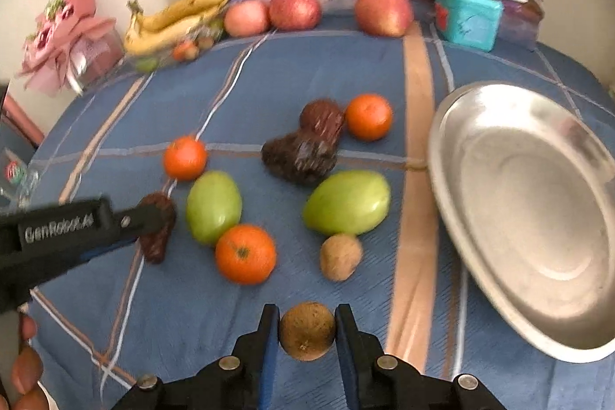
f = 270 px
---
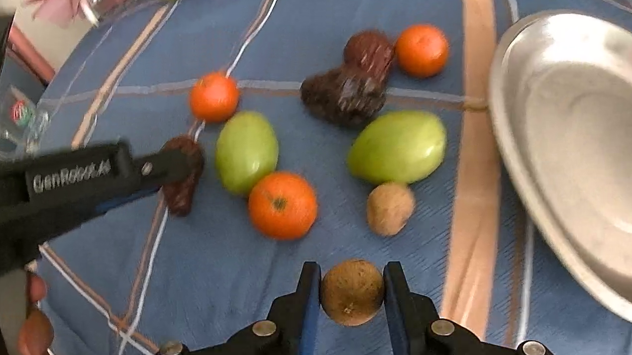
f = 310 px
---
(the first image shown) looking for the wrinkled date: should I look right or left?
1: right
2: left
2

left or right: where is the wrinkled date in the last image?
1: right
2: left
2

